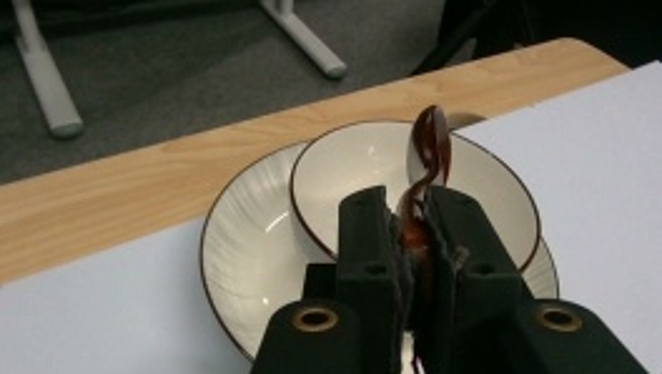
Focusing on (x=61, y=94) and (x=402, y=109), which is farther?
(x=61, y=94)

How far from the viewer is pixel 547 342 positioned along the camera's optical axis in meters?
0.065

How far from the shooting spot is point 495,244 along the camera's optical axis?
0.280 feet

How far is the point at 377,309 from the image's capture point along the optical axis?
0.079 meters

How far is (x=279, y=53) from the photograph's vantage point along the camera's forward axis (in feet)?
5.462

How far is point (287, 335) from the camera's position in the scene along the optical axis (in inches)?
2.71

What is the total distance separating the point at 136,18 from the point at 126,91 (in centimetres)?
39.2

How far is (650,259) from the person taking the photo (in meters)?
0.334

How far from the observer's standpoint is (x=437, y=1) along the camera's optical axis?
2053 millimetres

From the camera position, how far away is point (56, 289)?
0.271 metres

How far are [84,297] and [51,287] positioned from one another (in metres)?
0.018

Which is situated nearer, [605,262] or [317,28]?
[605,262]

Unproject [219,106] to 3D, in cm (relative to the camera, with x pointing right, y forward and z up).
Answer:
(-28.7, 143.2, 20.6)

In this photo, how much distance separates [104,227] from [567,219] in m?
0.293

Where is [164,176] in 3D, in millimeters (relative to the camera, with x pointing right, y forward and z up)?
(-111, 367, 6)

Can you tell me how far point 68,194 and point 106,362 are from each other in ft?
0.458

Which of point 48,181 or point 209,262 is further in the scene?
point 48,181

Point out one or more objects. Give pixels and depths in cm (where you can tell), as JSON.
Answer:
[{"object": "spoon", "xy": [430, 154]}, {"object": "bowl", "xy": [349, 174], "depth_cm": 27.8}]
